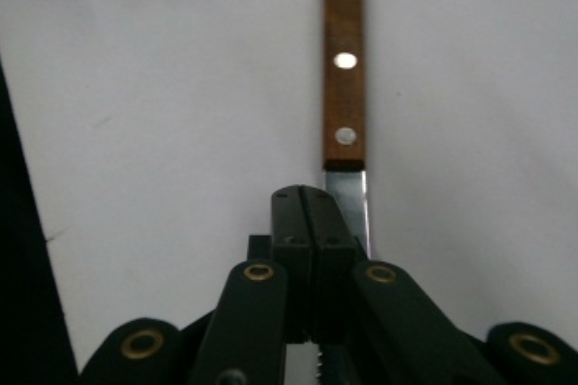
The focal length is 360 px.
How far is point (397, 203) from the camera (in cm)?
11.1
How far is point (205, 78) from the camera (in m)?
0.134
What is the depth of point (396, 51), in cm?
13.0
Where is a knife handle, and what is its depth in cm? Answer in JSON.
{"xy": [344, 61], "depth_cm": 12.0}
